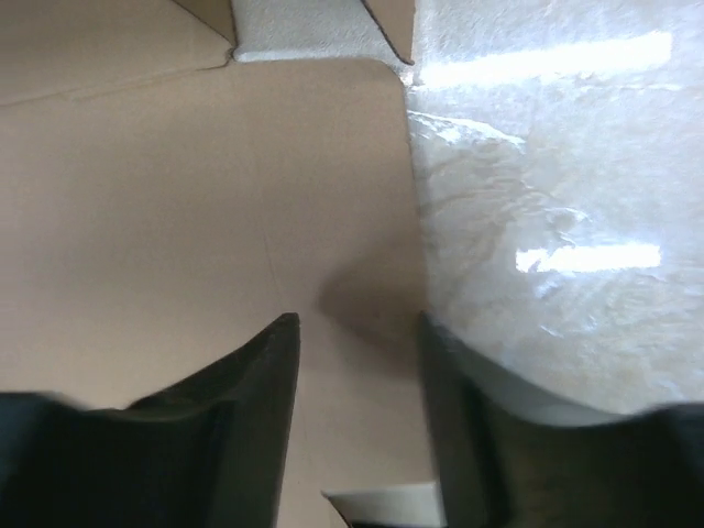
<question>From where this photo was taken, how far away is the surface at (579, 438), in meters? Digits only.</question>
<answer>0.044</answer>
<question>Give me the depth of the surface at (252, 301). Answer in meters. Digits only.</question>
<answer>0.173</answer>
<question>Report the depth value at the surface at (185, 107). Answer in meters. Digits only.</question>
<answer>0.157</answer>
